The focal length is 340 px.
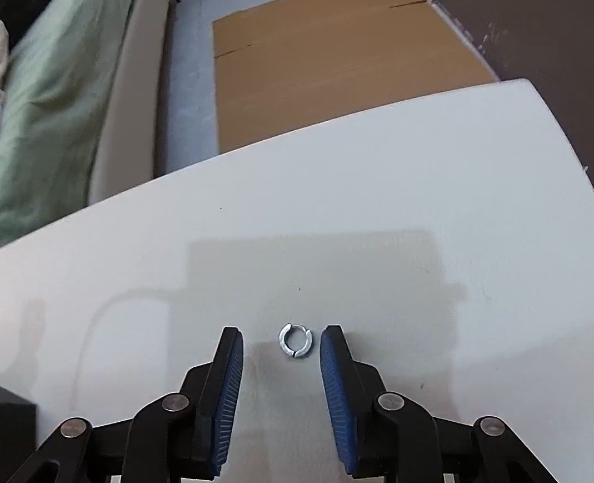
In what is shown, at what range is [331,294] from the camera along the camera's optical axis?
0.134 metres

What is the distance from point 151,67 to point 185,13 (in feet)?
1.880

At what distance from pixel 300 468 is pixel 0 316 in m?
0.242

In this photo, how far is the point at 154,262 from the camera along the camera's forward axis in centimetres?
16.2

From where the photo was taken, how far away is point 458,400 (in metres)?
0.106

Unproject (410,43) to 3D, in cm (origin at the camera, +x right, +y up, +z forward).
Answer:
(30.0, 51.4, 74.9)

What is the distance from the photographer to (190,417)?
0.069 metres

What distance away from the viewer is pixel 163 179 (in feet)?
0.588

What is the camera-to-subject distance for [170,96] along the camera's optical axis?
0.896m

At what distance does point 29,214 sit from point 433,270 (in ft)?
1.350

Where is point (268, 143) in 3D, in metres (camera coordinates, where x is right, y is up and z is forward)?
(-0.014, 0.050, 0.168)

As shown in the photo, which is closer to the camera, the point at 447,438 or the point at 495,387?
the point at 447,438

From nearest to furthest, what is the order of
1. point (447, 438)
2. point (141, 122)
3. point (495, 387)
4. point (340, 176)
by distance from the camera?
1. point (447, 438)
2. point (495, 387)
3. point (340, 176)
4. point (141, 122)

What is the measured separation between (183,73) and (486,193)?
3.376ft

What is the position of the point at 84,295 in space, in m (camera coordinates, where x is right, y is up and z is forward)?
(-0.121, -0.031, 0.167)

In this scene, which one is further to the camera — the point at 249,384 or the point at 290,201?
the point at 290,201

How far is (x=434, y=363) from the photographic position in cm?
11.4

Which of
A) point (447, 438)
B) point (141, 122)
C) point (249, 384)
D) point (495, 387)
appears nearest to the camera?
point (447, 438)

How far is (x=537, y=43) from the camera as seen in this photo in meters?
0.448

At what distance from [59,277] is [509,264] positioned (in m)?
0.243

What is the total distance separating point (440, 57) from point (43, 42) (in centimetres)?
86.5

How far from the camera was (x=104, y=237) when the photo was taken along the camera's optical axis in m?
0.177

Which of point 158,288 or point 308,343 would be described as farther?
point 158,288
